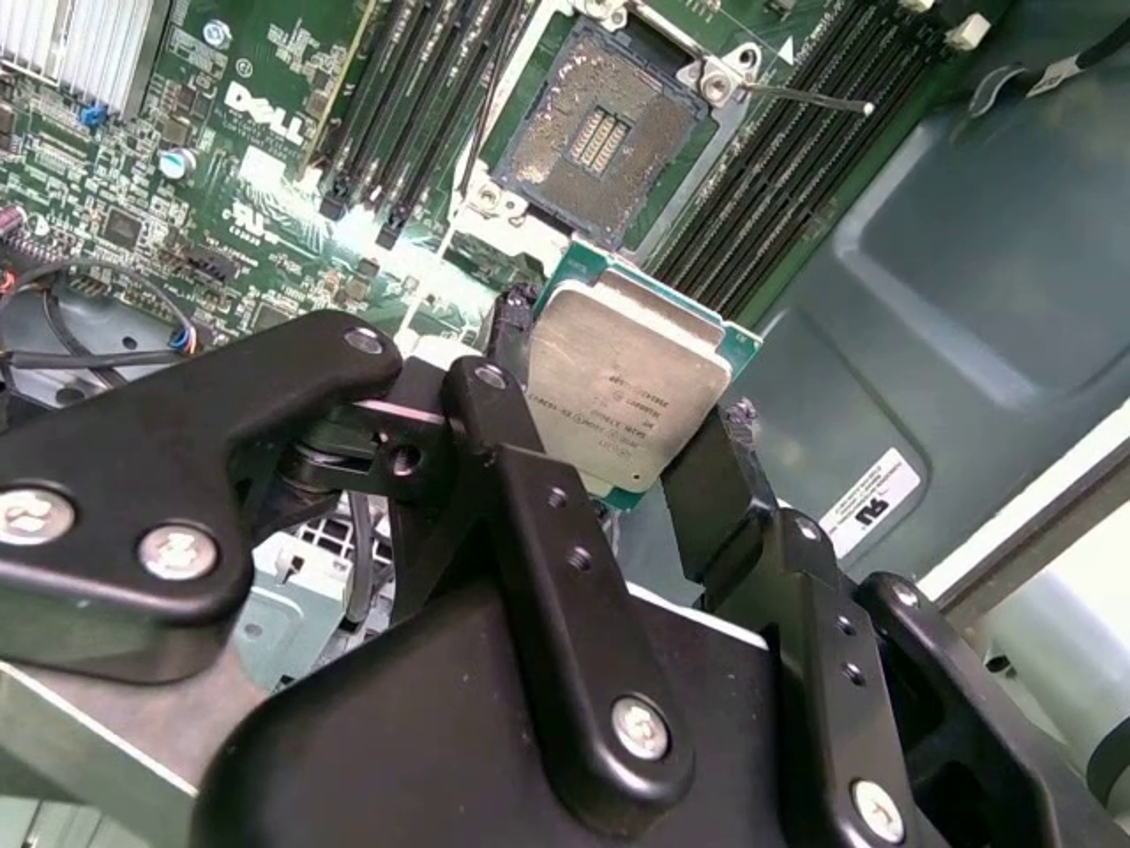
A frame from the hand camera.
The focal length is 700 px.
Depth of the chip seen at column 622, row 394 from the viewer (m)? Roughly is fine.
0.15 m.

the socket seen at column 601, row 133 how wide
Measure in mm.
47 mm.

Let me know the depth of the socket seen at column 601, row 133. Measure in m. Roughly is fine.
0.24 m.

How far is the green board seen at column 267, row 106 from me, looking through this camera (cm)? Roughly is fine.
23 cm.

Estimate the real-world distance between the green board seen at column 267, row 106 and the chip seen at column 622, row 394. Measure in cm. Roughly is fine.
17 cm.

